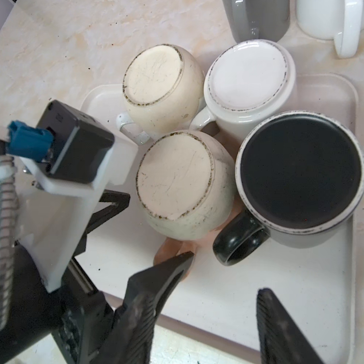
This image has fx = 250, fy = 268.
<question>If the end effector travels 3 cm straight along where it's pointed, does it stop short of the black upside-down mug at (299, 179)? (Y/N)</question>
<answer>Y</answer>
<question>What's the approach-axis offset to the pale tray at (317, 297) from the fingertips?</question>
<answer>7.6 cm</answer>
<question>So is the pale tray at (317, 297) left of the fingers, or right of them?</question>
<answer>Right</answer>
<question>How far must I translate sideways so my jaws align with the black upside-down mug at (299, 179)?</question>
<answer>Right by 6.3 cm</answer>
